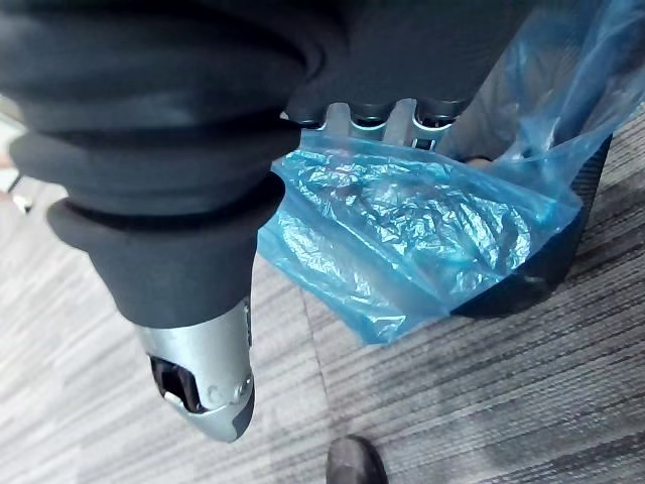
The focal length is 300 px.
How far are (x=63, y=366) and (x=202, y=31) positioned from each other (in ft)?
3.376

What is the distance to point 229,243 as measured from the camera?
0.203ft

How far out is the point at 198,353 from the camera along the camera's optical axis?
0.106 meters

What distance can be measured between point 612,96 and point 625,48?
1.9 centimetres

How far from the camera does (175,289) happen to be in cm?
6.6

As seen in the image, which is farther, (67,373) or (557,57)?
(67,373)

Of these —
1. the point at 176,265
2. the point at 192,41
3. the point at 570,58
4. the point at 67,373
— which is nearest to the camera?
the point at 192,41

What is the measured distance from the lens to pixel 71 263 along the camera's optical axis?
98.2cm

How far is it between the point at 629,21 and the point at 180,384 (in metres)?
0.208

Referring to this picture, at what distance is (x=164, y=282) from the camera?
0.209ft

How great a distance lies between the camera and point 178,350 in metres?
0.104

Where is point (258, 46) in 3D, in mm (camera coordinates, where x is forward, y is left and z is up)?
(42, 8, 28)

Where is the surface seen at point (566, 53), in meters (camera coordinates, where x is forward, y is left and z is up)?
(0.114, -0.096, 0.076)

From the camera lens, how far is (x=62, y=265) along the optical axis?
1013mm

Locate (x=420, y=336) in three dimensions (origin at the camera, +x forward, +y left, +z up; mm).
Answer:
(396, -139, -108)

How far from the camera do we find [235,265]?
0.224 feet

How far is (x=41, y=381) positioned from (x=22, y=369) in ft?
0.454

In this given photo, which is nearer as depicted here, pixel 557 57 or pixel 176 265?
pixel 176 265

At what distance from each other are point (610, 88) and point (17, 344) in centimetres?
140.2

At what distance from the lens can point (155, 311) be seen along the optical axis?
0.069m

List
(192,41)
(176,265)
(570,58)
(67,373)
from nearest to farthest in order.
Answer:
(192,41) < (176,265) < (570,58) < (67,373)
